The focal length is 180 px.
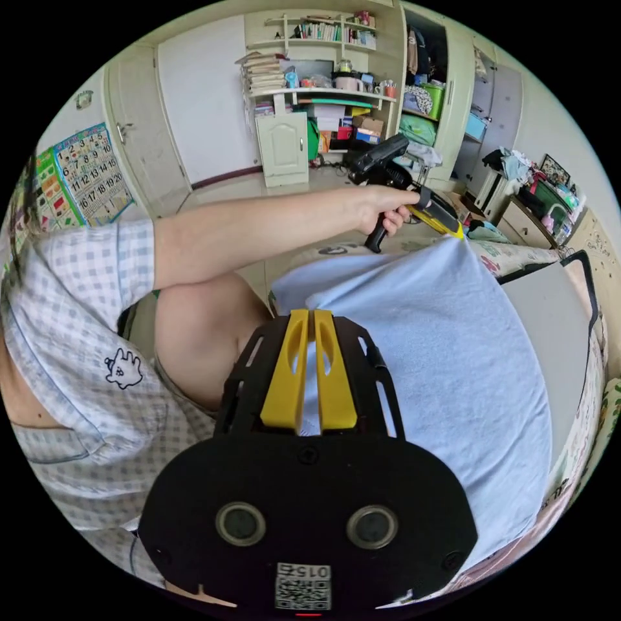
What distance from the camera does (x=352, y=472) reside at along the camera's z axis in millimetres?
38

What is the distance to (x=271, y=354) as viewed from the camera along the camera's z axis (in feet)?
0.274

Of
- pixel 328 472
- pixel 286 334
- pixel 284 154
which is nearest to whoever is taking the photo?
pixel 328 472

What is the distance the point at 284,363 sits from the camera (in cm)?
8.0

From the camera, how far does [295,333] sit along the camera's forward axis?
102 millimetres

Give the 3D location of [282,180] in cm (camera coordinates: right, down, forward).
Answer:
(-23.7, -114.9, 132.2)

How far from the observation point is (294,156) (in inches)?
45.29

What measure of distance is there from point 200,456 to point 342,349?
0.243 feet

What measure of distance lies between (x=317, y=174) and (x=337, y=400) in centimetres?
200.8

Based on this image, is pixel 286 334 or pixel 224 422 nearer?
pixel 224 422

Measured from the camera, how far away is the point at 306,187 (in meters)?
1.343

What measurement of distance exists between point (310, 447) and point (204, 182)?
95.46 inches

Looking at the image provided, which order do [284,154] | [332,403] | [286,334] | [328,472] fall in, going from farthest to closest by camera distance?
[284,154]
[286,334]
[332,403]
[328,472]

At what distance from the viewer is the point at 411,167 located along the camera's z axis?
1307 mm

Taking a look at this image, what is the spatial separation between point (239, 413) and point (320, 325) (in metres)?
0.066

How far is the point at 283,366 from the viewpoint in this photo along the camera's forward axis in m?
0.079

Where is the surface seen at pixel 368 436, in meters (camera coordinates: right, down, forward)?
(0.018, 0.039, 0.047)

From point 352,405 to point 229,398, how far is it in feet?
0.161

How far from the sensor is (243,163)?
148.8cm

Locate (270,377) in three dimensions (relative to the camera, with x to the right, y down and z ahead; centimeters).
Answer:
(-1.7, 2.8, 7.4)

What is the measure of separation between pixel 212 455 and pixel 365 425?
0.171ft

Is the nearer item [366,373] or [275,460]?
[275,460]

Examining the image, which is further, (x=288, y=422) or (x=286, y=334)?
(x=286, y=334)
